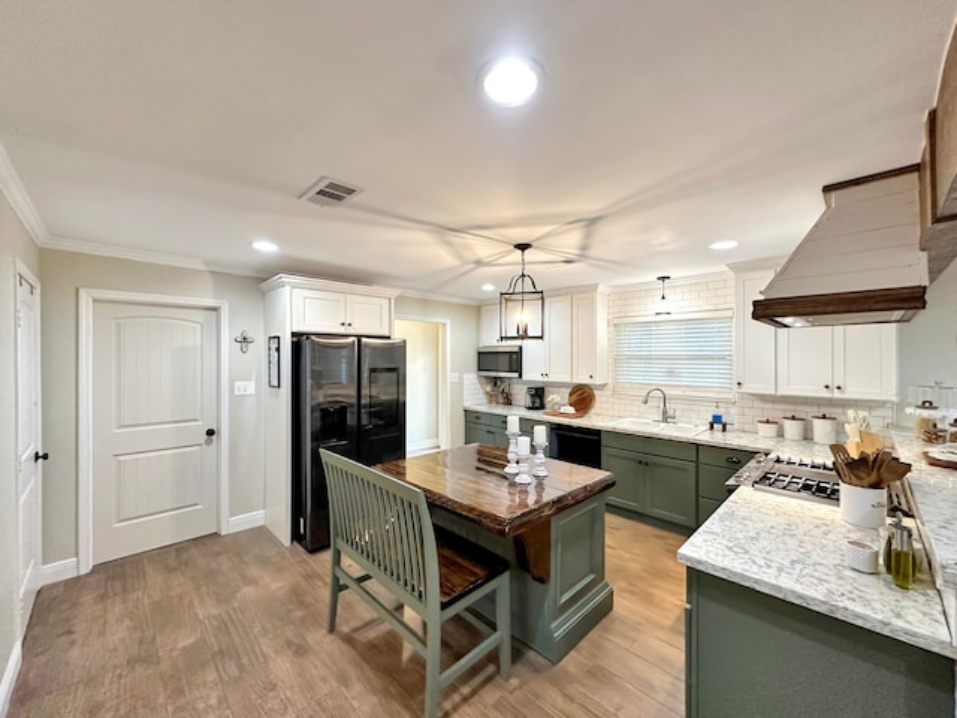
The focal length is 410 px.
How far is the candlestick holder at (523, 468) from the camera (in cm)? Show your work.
Opposite edges: (523, 455), (523, 484)
Real size ≈ 16.7 cm
Apparent size = 484 - 455 = 29 px
Depth = focal length × real size / apparent size = 410 × 16.7 / 29 = 236.1 cm
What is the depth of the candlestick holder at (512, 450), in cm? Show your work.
Opposite edges: (512, 431), (510, 476)
Real size ≈ 26.8 cm
Apparent size = √((512 - 510)² + (476 - 431)²) = 45 px
Depth = focal length × real size / apparent size = 410 × 26.8 / 45 = 244.2 cm
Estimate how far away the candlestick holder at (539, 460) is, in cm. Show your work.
Opposite edges: (540, 443), (540, 477)
Real size ≈ 21.2 cm
Apparent size = 477 - 443 = 34 px
Depth = focal length × real size / apparent size = 410 × 21.2 / 34 = 255.6 cm
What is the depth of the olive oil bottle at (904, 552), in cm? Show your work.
Opposite edges: (903, 524), (903, 589)
Real size ≈ 20.0 cm
Apparent size = 589 - 524 = 65 px
Depth = focal length × real size / apparent size = 410 × 20.0 / 65 = 126.2 cm
